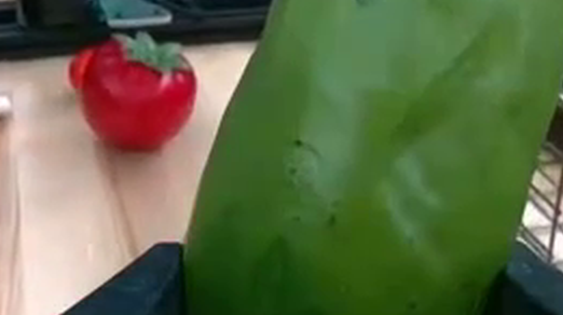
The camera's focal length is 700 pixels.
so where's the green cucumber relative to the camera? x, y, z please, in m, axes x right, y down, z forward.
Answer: [0.011, 0.001, 0.086]
